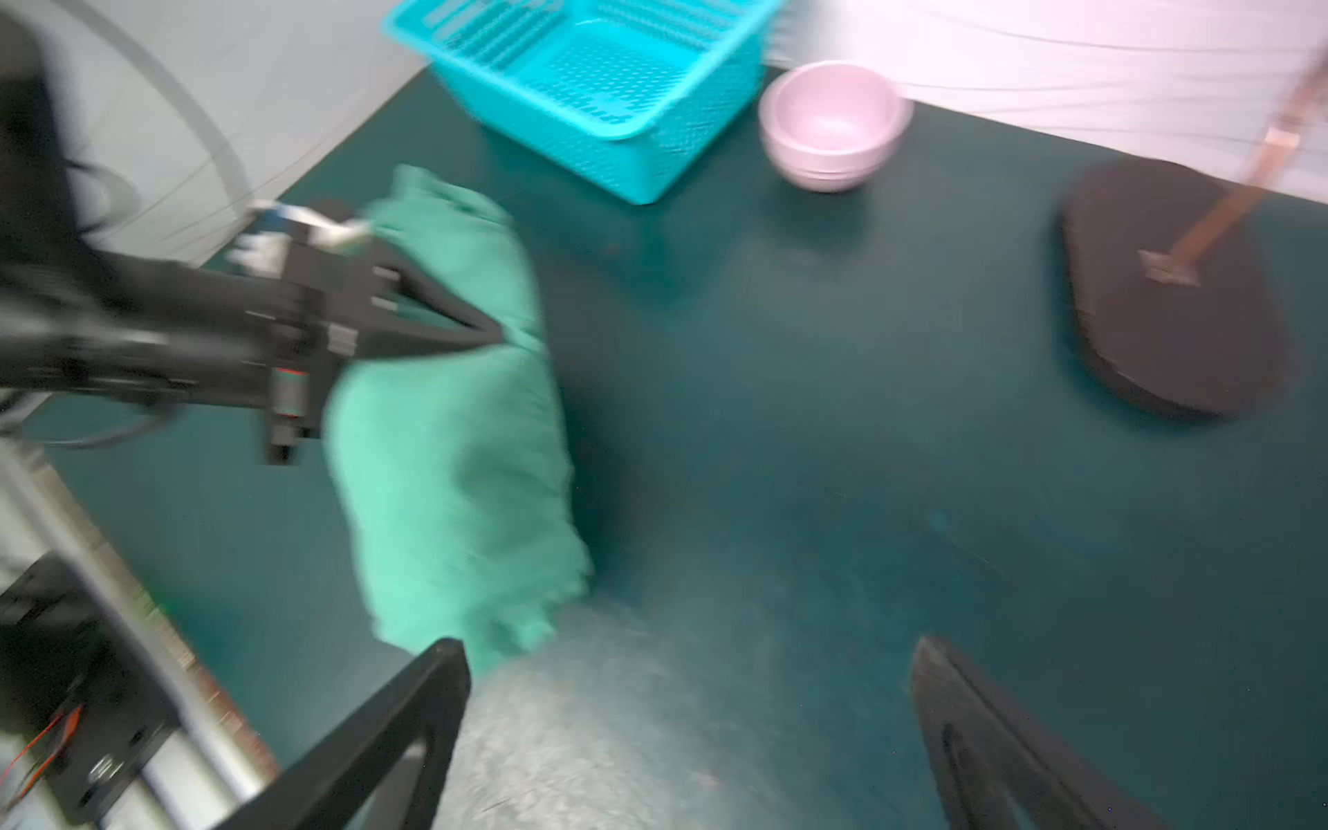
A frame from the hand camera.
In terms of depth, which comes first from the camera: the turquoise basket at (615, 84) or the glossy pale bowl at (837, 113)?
the glossy pale bowl
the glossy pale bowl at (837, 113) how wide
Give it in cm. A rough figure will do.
12 cm
